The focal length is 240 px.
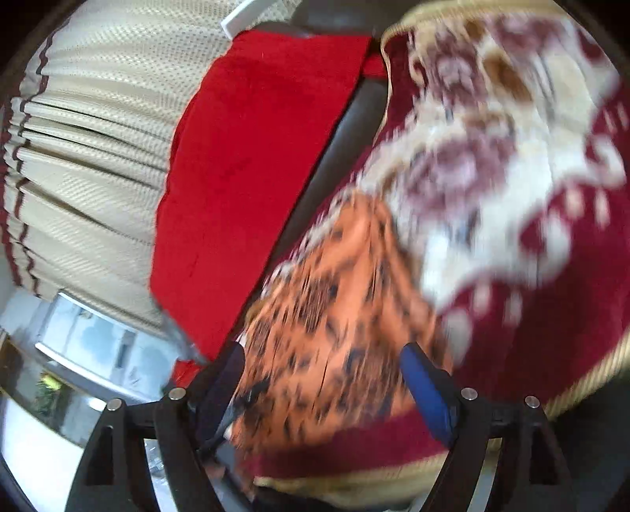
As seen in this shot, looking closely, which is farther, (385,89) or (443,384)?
(385,89)

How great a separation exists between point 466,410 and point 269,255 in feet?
2.004

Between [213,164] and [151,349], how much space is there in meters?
1.338

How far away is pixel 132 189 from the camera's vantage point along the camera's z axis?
2.775 ft

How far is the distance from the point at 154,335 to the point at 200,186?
1.242 metres

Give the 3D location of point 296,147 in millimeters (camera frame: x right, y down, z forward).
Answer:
(-48, -294, 497)

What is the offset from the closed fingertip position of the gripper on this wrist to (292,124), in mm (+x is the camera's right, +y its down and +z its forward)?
(-58, -384, 344)

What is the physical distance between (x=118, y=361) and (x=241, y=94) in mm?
1610

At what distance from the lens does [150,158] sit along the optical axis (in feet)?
2.535

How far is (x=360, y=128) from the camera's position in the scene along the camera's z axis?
431mm

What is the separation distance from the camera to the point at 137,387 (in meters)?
1.088

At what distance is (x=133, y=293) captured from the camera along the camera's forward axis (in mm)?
1203

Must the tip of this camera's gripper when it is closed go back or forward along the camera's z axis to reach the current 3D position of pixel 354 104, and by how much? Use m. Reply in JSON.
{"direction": "forward", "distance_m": 0.279}

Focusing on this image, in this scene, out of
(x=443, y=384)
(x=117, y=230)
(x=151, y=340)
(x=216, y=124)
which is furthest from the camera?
(x=151, y=340)

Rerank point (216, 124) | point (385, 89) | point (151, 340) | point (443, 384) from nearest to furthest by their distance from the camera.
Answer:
point (443, 384), point (385, 89), point (216, 124), point (151, 340)

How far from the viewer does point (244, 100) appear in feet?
1.551

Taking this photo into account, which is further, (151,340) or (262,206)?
(151,340)

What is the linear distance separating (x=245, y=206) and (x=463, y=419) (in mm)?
652

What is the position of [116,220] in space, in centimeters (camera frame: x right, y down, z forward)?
(-104.8, -29.0, 91.8)

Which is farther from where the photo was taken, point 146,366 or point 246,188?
point 146,366

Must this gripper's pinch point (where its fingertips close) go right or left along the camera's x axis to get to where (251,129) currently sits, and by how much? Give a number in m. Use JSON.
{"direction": "left", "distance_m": 0.167}

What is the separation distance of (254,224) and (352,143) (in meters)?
0.330

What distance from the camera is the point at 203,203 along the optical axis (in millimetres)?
667

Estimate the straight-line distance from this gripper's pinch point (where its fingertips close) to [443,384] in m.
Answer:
0.070

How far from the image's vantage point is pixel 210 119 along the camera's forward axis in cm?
52.4

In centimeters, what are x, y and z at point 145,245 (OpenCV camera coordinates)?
(-91.5, -16.6, 105.1)

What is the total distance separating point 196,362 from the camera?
3.171 ft
